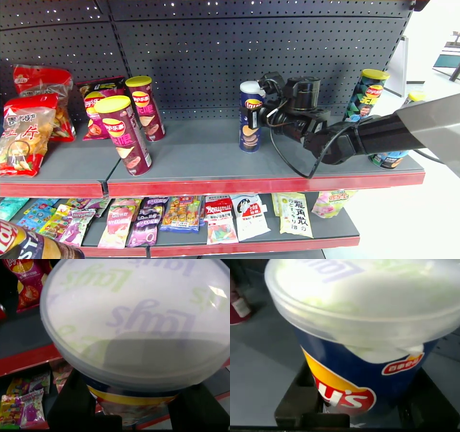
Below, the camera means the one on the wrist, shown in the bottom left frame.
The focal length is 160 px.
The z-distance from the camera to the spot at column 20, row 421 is 26 in.
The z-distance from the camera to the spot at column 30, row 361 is 14 in.
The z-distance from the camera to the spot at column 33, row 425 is 25 in.
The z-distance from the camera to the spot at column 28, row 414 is 26 in.
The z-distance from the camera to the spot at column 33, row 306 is 19 in.
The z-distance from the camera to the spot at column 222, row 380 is 43 in.
